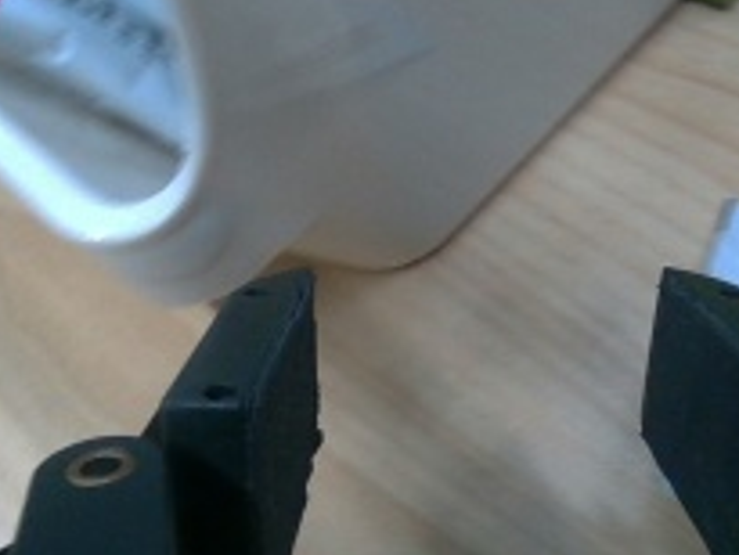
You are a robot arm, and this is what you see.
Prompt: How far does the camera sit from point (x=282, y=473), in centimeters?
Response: 8 cm, roughly.

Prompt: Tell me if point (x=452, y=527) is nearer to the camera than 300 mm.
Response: yep

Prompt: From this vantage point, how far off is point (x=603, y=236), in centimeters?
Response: Depth: 15 cm.

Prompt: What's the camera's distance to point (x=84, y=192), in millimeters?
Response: Depth: 103 mm.

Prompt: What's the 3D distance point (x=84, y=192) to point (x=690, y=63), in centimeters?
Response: It's about 14 cm.

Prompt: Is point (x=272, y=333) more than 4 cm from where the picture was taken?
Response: yep

